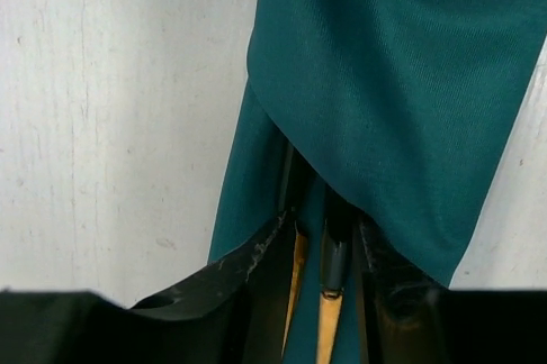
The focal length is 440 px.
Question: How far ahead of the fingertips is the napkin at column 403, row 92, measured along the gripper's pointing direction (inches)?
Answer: 0.9

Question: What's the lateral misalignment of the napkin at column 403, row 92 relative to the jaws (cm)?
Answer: 2.5 right

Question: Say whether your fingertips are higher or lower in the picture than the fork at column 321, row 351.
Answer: higher

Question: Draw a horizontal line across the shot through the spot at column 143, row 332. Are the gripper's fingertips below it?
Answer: no

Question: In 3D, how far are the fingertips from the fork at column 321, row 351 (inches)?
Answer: 2.2

